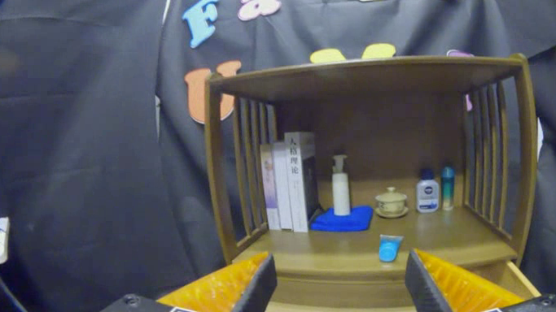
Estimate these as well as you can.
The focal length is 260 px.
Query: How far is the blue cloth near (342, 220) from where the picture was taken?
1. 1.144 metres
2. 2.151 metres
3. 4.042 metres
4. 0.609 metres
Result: 4
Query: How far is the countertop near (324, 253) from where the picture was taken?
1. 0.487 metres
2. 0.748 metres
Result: 1
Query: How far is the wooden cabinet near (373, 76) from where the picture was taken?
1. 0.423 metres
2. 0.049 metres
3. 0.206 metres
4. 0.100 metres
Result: 1
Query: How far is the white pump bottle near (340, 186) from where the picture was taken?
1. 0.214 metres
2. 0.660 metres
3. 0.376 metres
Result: 2
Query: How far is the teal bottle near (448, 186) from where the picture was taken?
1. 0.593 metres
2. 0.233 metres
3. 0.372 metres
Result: 1
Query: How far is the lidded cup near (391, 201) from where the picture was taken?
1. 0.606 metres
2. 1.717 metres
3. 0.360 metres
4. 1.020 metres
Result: 1
